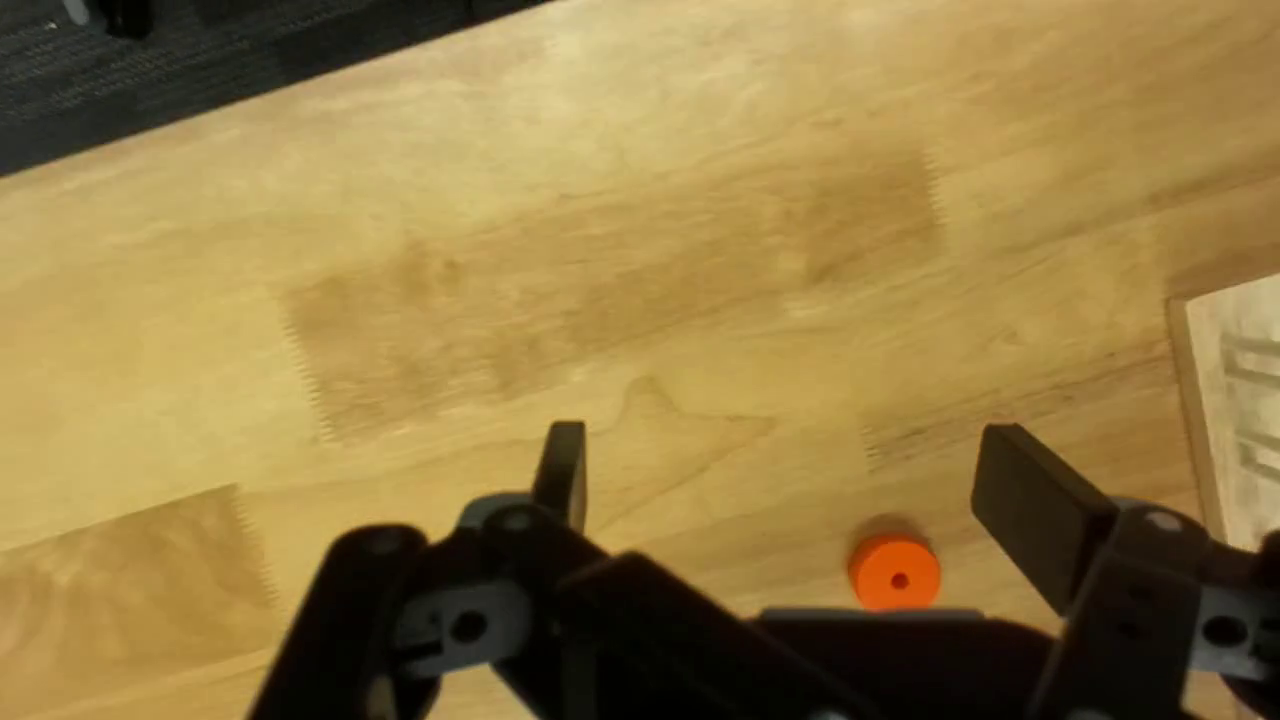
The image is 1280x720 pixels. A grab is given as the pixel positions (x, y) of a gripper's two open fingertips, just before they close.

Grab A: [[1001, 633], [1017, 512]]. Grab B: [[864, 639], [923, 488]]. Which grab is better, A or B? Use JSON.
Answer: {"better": "B", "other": "misses"}

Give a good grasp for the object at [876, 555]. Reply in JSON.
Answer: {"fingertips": [[883, 615], [900, 509]]}

